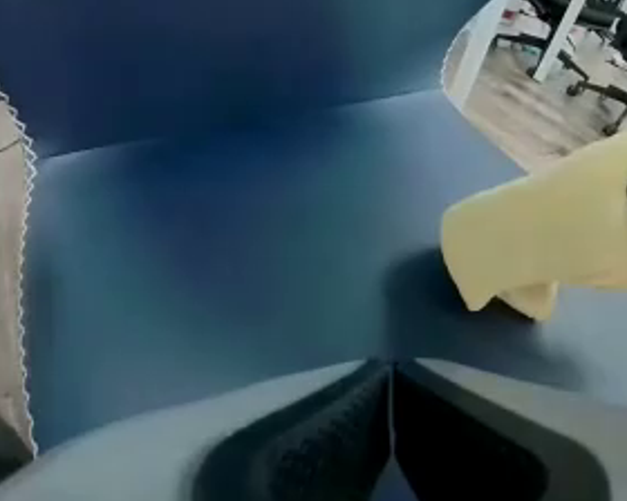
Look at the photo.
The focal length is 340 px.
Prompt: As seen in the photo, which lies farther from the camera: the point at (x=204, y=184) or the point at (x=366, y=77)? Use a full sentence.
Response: Measured from the camera, the farther of the point at (x=204, y=184) and the point at (x=366, y=77) is the point at (x=366, y=77).

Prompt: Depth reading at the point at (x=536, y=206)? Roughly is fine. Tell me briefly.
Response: The depth of the point at (x=536, y=206) is 14 centimeters.

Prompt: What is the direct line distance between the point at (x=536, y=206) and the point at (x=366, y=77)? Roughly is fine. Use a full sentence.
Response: A straight line from the point at (x=536, y=206) to the point at (x=366, y=77) would be 21 centimeters long.

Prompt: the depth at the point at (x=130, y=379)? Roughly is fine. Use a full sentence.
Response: The z-distance from the camera to the point at (x=130, y=379) is 15 centimeters.

